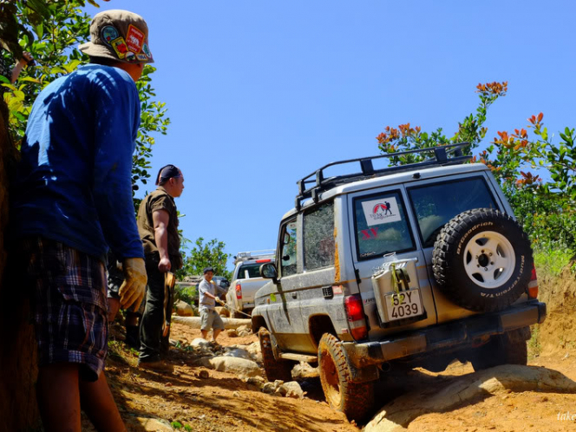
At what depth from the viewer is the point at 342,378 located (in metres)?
5.32

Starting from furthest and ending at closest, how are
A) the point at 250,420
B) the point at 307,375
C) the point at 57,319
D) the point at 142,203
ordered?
the point at 307,375
the point at 142,203
the point at 250,420
the point at 57,319

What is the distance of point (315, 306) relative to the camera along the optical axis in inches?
227

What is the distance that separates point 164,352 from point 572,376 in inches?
169

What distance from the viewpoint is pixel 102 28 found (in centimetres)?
285

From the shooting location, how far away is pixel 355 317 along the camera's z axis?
5063mm

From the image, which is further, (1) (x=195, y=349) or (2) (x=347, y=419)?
(1) (x=195, y=349)

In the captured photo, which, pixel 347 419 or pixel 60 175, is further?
pixel 347 419

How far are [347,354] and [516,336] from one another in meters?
1.54

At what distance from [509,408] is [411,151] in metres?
2.30

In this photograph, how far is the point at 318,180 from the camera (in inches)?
229

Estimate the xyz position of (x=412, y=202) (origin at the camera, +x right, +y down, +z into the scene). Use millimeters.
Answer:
(1082, -117, 5382)

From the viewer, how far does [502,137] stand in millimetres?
8797

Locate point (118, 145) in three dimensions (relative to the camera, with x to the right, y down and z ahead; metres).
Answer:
(-0.68, -0.28, 2.51)

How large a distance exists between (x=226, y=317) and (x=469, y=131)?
934 cm

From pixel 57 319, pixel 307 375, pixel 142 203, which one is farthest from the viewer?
pixel 307 375

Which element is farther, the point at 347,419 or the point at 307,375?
the point at 307,375

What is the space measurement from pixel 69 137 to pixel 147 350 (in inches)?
158

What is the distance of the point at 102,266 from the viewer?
254 cm

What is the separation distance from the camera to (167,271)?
6.11 m

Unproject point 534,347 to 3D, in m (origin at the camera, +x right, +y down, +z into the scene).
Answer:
(3.28, 1.75, 8.21)

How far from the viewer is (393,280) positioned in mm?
4997

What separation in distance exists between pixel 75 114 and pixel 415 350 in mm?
3434
